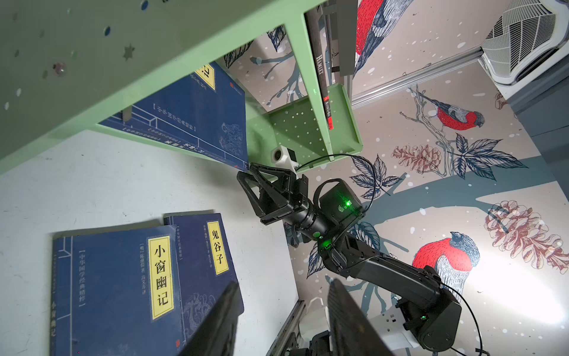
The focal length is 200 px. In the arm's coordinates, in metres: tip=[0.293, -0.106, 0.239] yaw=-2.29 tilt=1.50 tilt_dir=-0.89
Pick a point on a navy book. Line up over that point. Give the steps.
Navy book: at (115, 282)
Where the gripper would land: left of the picture
Error right in the picture: about 0.046 m
Error up in the picture: about 0.069 m
Picture right, in the arm's axes = (cos(yaw), sin(yaw)) = (cos(-2.29), sin(-2.29)) = (-0.659, -0.752)
Picture up, in the arm's axes = (-sin(yaw), cos(yaw)) = (0.752, -0.659)
Move = error right * picture right + error up * picture up = 0.046 * (-0.659, -0.752) + 0.069 * (0.752, -0.659) = (0.022, -0.080) m
New position = tip + move = (0.293, -0.106) + (0.022, -0.080) = (0.315, -0.186) m
Length of the move = sqrt(0.022^2 + (-0.080)^2) = 0.083 m
Lined up before the move (within 0.02 m)? 0.083 >= 0.02, so no
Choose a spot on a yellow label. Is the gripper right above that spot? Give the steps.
Yellow label: at (158, 244)
Where the gripper would land: left of the picture
Error right in the picture: about 0.067 m
Error up in the picture: about 0.127 m
Picture right, in the arm's axes = (cos(yaw), sin(yaw)) = (cos(-2.29), sin(-2.29)) = (-0.659, -0.752)
Picture up, in the arm's axes = (-sin(yaw), cos(yaw)) = (0.752, -0.659)
Move = error right * picture right + error up * picture up = 0.067 * (-0.659, -0.752) + 0.127 * (0.752, -0.659) = (0.051, -0.134) m
New position = tip + move = (0.293, -0.106) + (0.051, -0.134) = (0.344, -0.240) m
Length of the move = sqrt(0.051^2 + (-0.134)^2) = 0.143 m
Lined up (within 0.02 m)? 0.143 >= 0.02, so no
